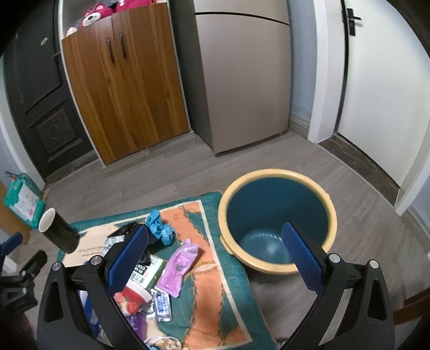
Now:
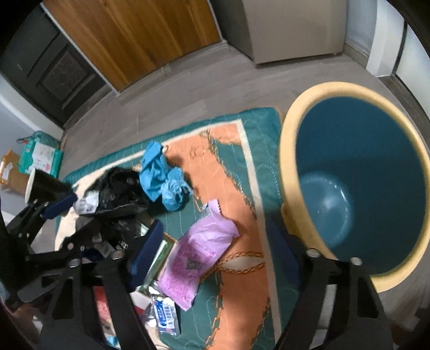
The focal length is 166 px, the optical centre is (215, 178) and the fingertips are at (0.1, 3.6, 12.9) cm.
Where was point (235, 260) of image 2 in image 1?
[201, 267]
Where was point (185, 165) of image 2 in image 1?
[171, 223]
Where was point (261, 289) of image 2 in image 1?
[217, 280]
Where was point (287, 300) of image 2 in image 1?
[233, 284]
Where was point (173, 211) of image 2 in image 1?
[166, 245]
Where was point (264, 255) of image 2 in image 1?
[215, 262]
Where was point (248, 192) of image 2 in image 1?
[205, 234]
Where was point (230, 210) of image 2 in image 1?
[196, 243]
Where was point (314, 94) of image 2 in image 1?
[240, 182]
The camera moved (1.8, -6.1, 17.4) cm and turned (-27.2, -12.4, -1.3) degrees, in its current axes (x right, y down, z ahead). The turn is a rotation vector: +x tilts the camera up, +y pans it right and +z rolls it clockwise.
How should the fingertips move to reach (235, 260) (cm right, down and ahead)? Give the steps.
Same point in image 1: (201, 267)
Lens distortion: too large to triangulate
Estimated depth ≈ 14.9 cm
Right of the camera ≈ 2.0 cm
Down from the camera ≈ 8.2 cm
From the fingertips = (right, down, depth) - fingertips = (2.0, 8.2, 14.9) - (0.1, 3.6, 12.9) = (1.9, 4.6, 2.0) cm
Is that point where the fingertips would close? no
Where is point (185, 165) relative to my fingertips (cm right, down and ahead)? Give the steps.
Same point in image 1: (171, 223)
Lens distortion: too large to triangulate
Estimated depth ≈ 20.4 cm
Right of the camera = (x - centre x) · depth / focal length = (185 - 215) · 20.4 / 166 = -3.7 cm
Down from the camera = (y - centre y) · depth / focal length = (165 - 178) · 20.4 / 166 = -1.6 cm
From the fingertips = (right, down, depth) - fingertips = (-3.7, -1.6, 20.4) - (0.1, 3.6, 12.9) = (-3.8, -5.2, 7.5) cm
Is that point where the fingertips would close? no
